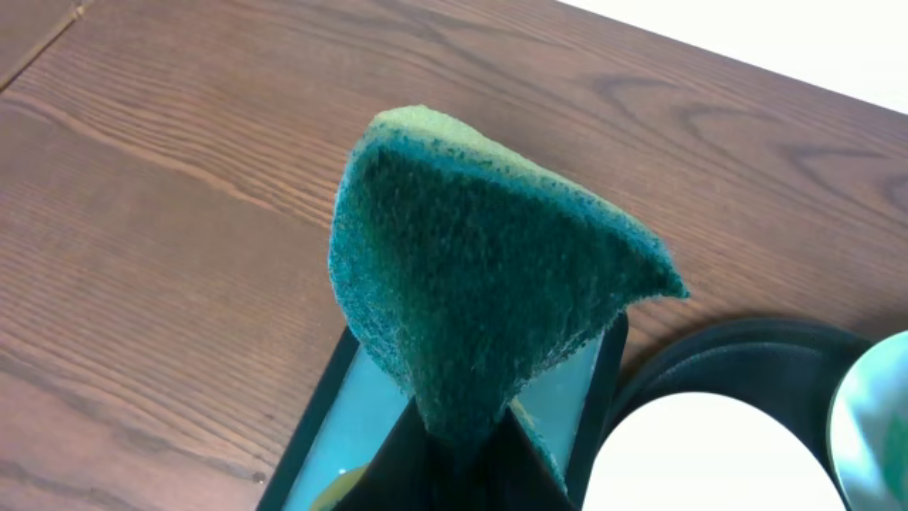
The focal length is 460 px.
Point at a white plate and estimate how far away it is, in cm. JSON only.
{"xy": [698, 453], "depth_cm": 33.1}
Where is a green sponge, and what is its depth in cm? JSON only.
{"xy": [490, 264], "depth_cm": 7.3}
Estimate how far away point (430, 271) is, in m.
0.07
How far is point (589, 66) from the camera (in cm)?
47.5
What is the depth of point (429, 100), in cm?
44.7
